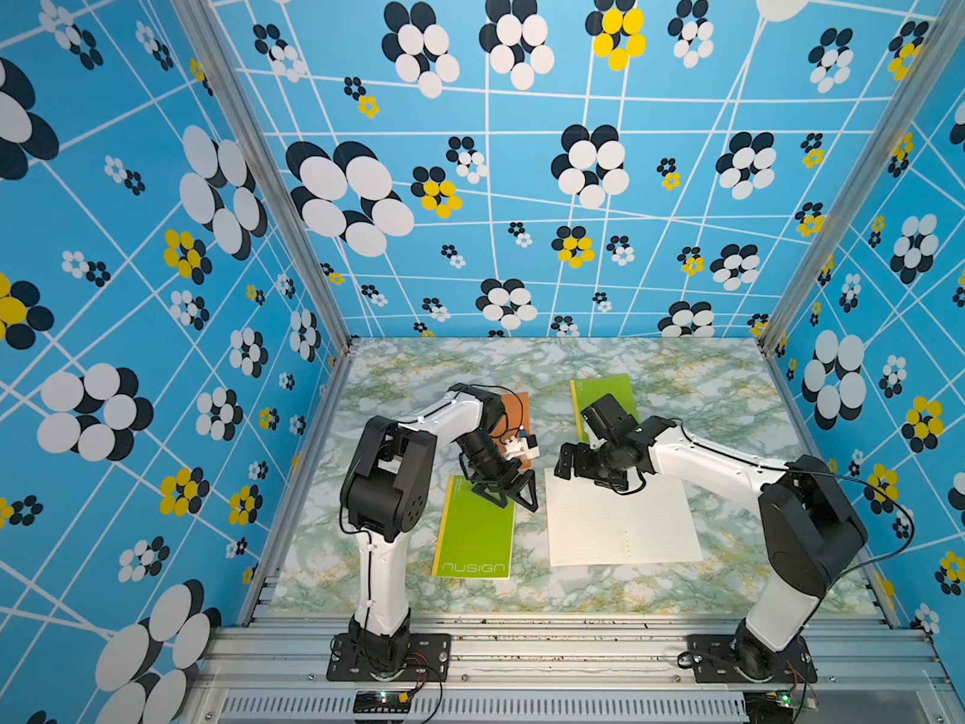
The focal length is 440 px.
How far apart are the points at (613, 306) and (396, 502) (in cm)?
82.8
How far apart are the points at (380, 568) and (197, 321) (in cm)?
51.7
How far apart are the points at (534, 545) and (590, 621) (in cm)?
16.7
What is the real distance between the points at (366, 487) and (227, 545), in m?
0.475
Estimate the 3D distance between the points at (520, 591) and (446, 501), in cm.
23.8
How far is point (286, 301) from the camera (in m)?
0.999
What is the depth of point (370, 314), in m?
1.203
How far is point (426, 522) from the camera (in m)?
0.910
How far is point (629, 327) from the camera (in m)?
1.240
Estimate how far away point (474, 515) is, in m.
0.901
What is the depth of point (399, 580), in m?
0.639
